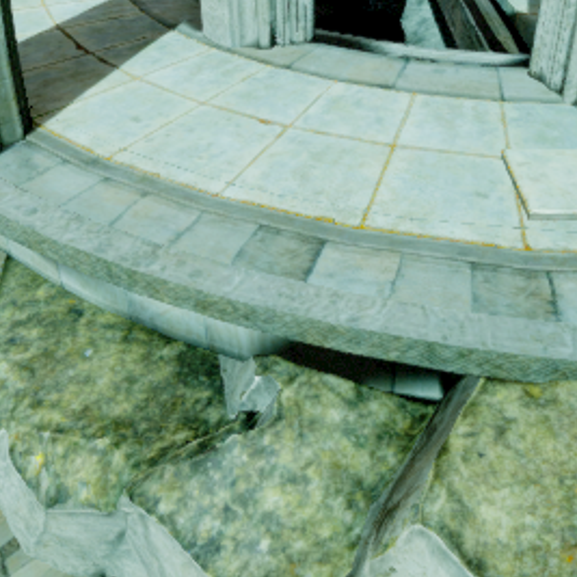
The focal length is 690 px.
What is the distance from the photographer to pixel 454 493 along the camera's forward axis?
3.20m

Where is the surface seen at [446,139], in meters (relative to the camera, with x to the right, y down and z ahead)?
(1.22, -1.16, 5.15)

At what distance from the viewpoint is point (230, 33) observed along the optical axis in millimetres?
6453

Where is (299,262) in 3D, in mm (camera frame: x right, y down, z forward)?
(70, -179, 4126)

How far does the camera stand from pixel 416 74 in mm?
6030

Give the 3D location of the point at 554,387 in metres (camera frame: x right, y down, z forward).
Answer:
(1.30, 0.46, 3.48)

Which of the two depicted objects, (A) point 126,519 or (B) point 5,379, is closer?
(A) point 126,519

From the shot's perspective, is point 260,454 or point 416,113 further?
point 416,113

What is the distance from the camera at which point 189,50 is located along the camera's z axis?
654 centimetres

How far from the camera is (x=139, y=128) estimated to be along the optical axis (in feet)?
17.7

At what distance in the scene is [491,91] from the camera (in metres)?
5.74

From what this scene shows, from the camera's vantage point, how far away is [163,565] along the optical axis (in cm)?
406

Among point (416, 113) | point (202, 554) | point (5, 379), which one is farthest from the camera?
point (416, 113)

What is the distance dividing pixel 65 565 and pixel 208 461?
4.73ft

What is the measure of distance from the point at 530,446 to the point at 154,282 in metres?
2.10

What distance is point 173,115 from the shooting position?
5.53 meters

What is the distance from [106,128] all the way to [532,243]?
3.32 m

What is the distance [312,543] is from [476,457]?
0.98m

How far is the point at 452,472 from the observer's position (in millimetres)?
3270

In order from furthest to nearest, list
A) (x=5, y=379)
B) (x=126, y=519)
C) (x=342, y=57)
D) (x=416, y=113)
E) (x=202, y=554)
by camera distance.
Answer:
(x=342, y=57)
(x=416, y=113)
(x=5, y=379)
(x=126, y=519)
(x=202, y=554)

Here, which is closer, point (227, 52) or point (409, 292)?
point (409, 292)

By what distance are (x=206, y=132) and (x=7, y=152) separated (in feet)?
4.83

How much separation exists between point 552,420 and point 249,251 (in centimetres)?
189
